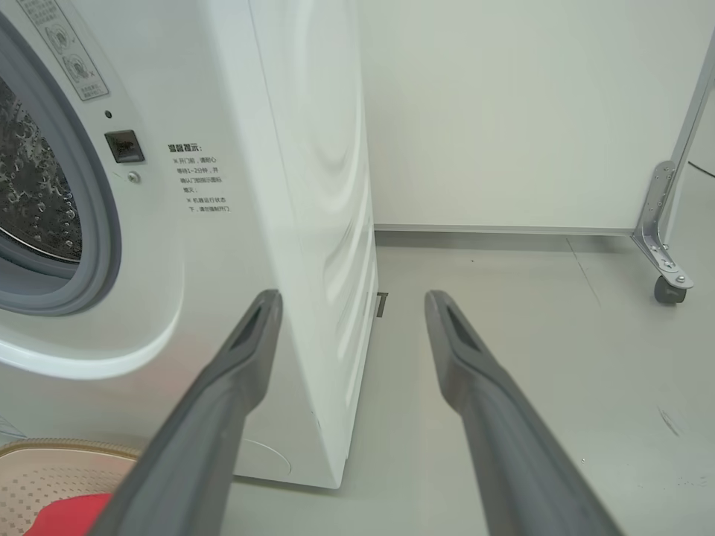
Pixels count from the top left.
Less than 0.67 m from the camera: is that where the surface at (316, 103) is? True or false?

True

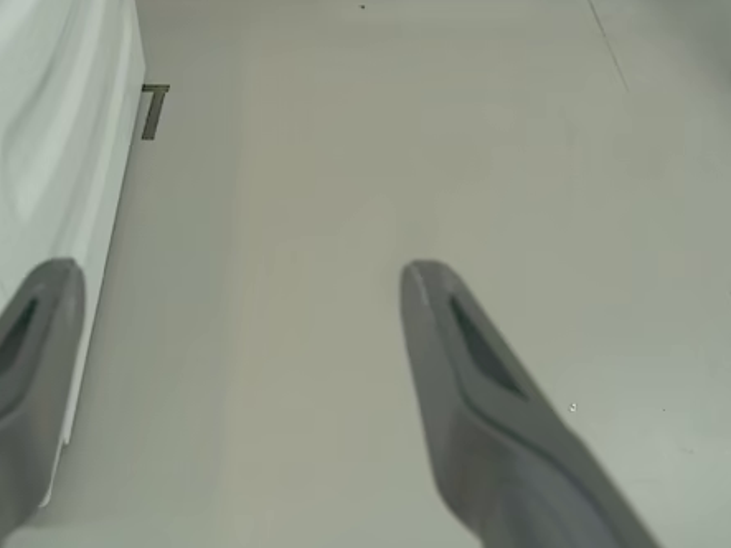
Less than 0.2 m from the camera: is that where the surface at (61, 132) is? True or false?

False

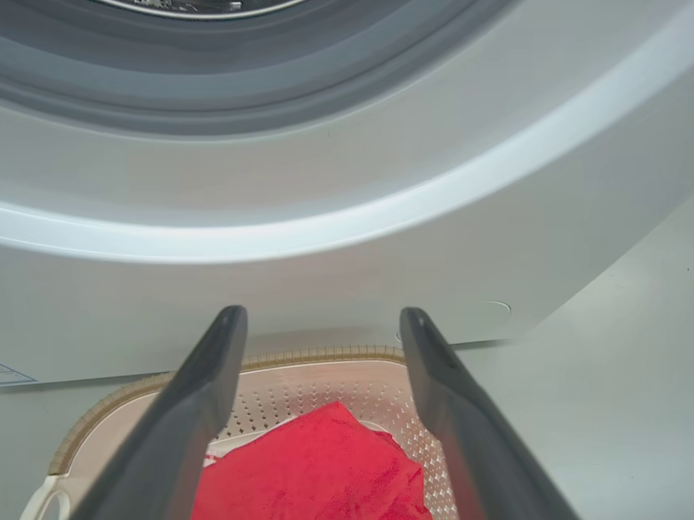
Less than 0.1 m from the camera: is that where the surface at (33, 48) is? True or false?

False

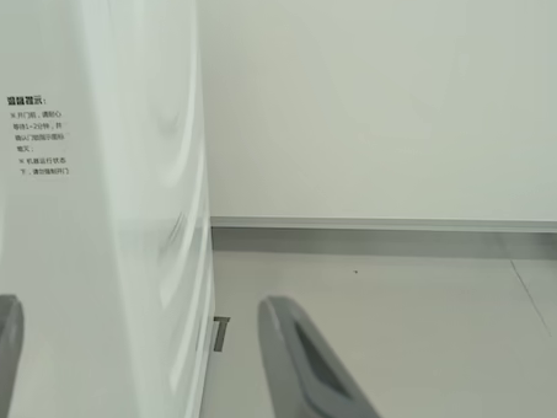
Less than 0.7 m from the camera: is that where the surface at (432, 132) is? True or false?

False

